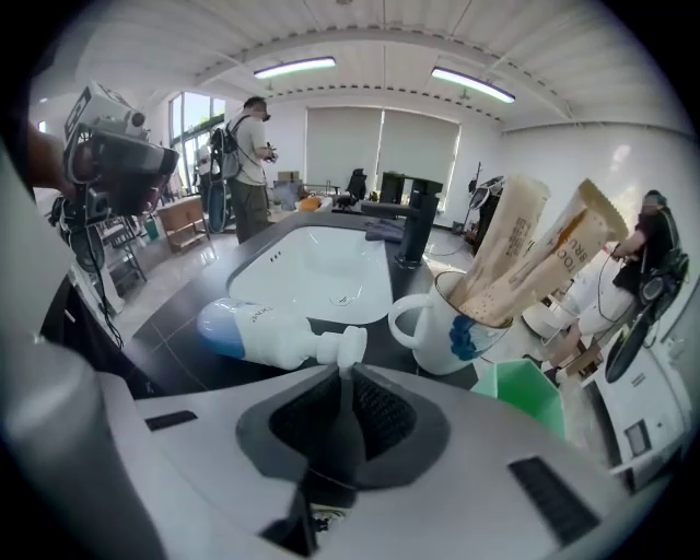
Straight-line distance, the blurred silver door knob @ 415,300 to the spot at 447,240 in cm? I don't see the blurred silver door knob anywhere in the frame.
